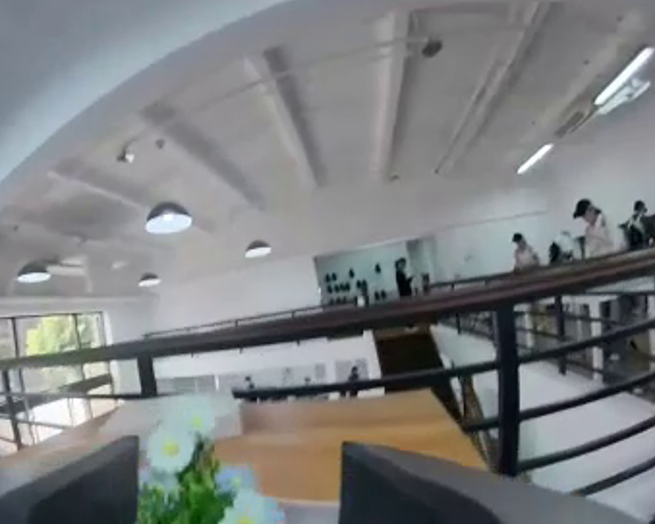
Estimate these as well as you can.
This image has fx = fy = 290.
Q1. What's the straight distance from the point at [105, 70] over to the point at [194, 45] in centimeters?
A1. 55.0 cm

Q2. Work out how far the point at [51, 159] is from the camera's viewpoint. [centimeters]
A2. 126.6 cm

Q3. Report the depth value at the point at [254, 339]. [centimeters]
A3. 92.4 cm

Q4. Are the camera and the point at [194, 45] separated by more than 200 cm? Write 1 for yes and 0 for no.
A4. 0

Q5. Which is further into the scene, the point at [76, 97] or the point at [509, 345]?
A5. the point at [76, 97]

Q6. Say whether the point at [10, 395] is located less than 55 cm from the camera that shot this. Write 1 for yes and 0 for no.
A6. 0

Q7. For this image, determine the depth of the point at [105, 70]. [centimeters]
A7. 110.9 cm

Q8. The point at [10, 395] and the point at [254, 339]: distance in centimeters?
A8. 195.6 cm

